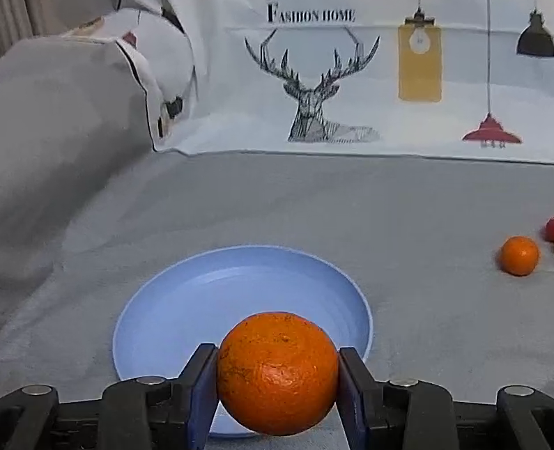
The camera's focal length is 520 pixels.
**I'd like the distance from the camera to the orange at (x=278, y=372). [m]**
0.122

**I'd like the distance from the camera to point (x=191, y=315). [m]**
0.426

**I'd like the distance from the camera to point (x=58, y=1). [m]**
0.820

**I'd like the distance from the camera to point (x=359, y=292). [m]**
0.404

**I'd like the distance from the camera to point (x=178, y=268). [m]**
0.453

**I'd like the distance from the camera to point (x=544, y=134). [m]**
0.632

